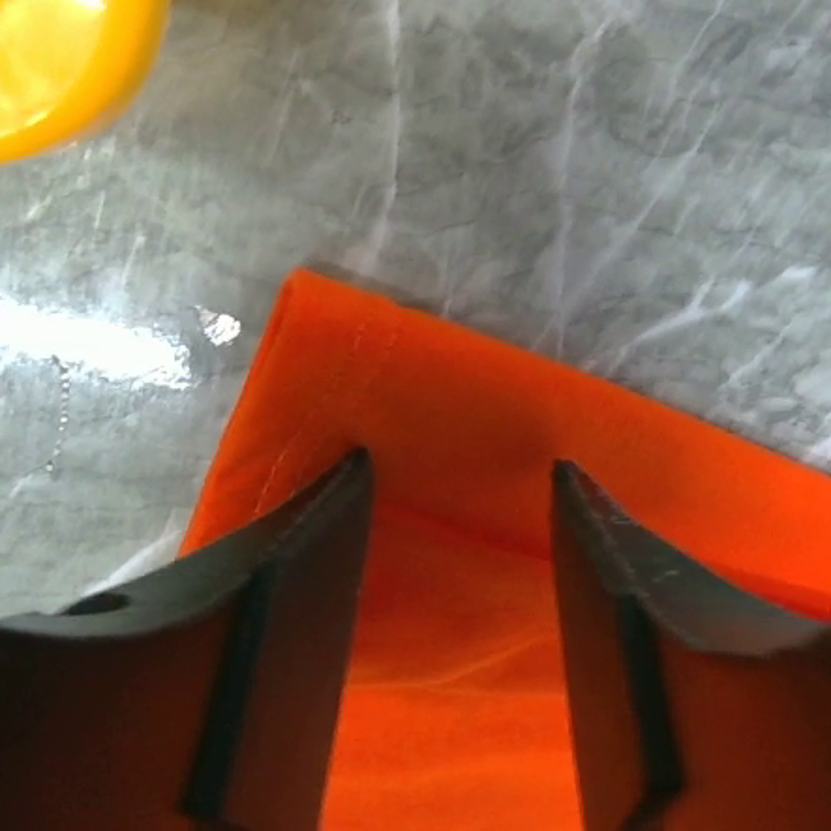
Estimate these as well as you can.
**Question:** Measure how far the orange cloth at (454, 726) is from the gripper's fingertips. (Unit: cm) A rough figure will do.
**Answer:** 7 centimeters.

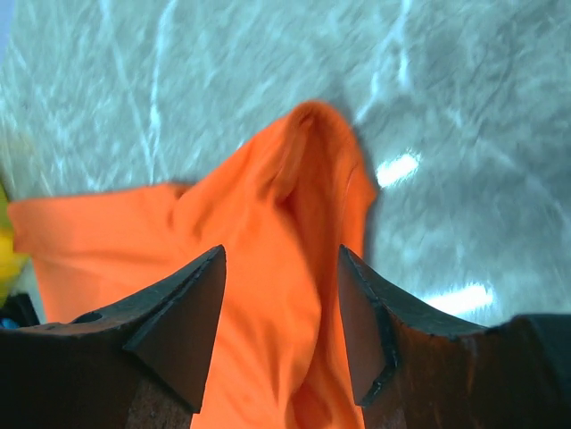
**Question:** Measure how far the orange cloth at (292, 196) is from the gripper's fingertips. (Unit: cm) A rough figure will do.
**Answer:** 6 centimeters.

